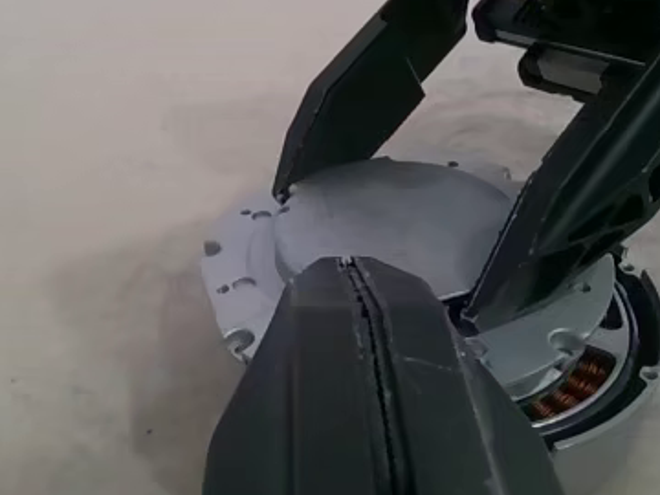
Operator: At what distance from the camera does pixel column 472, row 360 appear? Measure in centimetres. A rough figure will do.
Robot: 7cm
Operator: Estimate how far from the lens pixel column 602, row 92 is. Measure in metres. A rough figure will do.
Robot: 0.14m
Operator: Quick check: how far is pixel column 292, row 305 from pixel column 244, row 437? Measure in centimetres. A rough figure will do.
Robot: 2cm
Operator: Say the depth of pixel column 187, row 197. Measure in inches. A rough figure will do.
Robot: 10in
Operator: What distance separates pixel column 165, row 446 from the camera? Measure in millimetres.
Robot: 170mm
